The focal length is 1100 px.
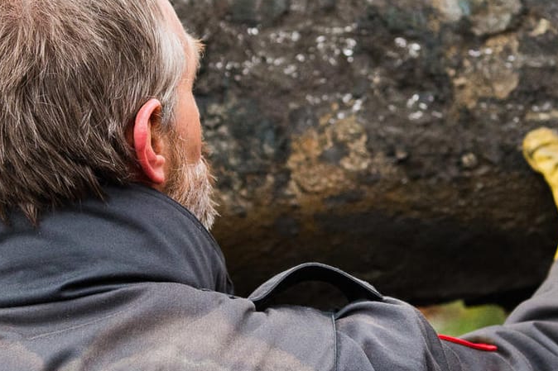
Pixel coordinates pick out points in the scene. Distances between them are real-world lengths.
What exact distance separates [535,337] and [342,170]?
0.68 metres

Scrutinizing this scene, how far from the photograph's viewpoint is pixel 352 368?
3.66ft

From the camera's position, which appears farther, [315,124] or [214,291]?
[315,124]

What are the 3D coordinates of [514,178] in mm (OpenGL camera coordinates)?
(412, 12, -1907)

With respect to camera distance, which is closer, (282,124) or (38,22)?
(38,22)

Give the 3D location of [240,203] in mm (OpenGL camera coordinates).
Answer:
(-66, -32, -1976)

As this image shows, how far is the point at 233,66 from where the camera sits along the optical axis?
197cm

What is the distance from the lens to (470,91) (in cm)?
189

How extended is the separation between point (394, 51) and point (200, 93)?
0.35 m

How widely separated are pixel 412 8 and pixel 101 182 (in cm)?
87

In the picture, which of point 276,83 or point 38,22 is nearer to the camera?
point 38,22

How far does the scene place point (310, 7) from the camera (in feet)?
6.40

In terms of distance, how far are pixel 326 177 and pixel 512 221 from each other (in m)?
0.34

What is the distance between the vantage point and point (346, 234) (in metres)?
1.98

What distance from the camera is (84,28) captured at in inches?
47.3

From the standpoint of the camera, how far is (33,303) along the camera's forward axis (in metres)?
1.17

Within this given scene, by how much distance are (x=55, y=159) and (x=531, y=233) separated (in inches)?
41.7

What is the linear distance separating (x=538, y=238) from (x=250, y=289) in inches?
22.0

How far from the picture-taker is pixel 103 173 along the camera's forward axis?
1206mm

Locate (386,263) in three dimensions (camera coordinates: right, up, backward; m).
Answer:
(0.20, -0.14, -2.03)

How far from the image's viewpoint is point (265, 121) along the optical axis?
1.96 m
